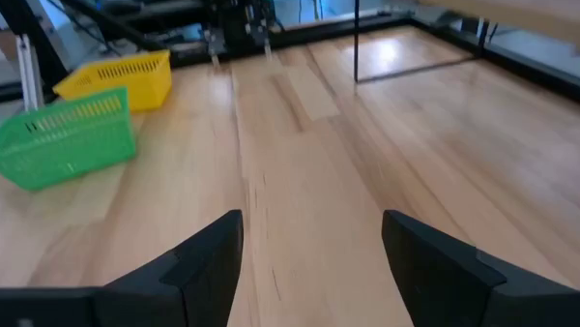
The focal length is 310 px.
Looking at this photo, what's the depth of the spot at pixel (158, 35)? Answer in centimetres. Round it.
Answer: 86 cm
how far away is the spot at pixel (484, 145) from the spot at pixel (272, 252)
Answer in centimetres. Round it.
Answer: 24 cm
From where this photo was taken, how far away is the spot at pixel (484, 145)? Answer in centimetres. Round it.
Answer: 32 cm
